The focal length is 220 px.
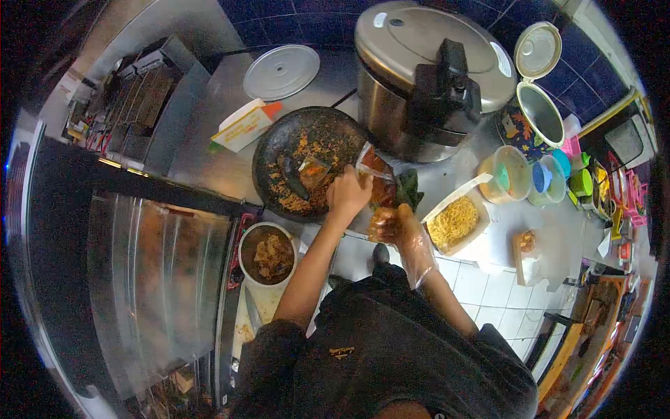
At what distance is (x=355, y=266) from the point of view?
4.295ft

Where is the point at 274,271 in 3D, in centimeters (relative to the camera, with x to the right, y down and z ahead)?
(-17.0, 17.4, 55.5)

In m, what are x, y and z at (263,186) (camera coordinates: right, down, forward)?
(-0.207, -0.063, 0.586)

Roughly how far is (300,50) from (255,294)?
953mm

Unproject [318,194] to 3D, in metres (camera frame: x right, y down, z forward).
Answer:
(-0.047, -0.038, 0.588)

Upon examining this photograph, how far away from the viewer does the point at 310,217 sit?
0.593 meters

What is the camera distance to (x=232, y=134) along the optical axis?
55.5 cm

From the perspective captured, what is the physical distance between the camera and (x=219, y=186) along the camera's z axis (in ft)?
2.376

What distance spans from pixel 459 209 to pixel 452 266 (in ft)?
3.330

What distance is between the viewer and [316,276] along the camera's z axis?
0.400m

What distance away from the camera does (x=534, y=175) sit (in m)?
0.458

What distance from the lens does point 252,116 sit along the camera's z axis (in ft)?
1.774

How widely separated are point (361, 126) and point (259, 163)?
0.312 metres

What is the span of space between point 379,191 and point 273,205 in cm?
29.7

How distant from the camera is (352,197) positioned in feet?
1.399

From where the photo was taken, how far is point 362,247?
4.412 ft

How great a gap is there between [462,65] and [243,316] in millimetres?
842

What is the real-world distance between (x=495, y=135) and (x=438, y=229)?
0.402 meters
